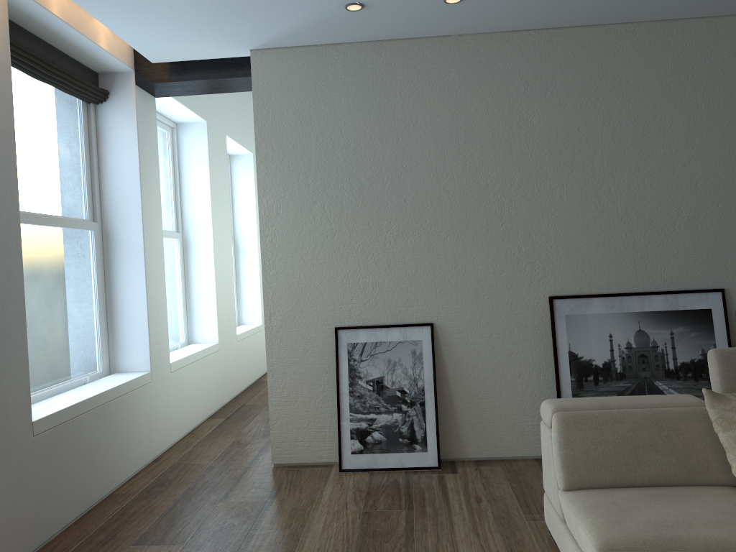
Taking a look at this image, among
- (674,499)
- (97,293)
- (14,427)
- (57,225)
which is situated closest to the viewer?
(674,499)

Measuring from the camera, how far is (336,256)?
14.9 ft

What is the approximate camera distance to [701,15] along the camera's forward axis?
4.32 m

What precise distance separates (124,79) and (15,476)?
3.04m

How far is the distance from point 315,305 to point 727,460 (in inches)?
107

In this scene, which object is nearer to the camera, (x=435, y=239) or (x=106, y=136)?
(x=435, y=239)

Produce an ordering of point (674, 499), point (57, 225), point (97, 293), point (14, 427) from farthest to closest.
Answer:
point (97, 293) → point (57, 225) → point (14, 427) → point (674, 499)

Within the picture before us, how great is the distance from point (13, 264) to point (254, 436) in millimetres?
2735

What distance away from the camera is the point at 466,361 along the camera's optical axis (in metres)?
4.51

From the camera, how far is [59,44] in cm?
428

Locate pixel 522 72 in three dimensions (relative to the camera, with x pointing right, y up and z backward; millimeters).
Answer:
(1078, 1414, -4438)

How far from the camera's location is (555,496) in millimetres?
2968

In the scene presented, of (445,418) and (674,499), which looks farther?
(445,418)

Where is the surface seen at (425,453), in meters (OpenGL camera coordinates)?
(0.40, -1.22, -4.37)

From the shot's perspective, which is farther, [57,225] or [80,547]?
[57,225]

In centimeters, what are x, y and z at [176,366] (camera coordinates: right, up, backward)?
(-165, -78, -548)

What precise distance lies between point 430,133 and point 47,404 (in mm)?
3038

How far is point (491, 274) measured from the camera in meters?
4.48

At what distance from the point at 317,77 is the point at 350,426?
2473mm

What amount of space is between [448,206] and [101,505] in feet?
9.82

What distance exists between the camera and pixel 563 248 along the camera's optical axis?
14.6 feet

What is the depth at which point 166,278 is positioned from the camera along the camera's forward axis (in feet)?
20.4

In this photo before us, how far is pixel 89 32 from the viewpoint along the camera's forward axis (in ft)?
13.8
